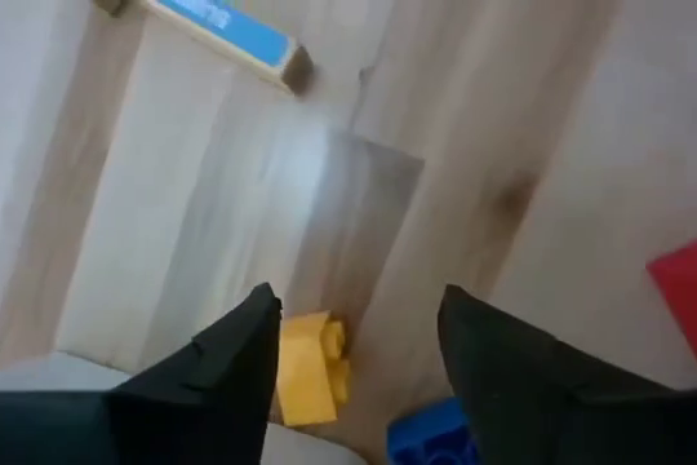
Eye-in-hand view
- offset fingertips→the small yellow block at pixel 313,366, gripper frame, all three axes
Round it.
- 0.01 metres left / 0.04 metres down / 0.03 metres forward
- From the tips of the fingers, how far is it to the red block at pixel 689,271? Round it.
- 0.12 metres
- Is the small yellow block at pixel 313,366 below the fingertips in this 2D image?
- yes
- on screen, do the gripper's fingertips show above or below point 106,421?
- above
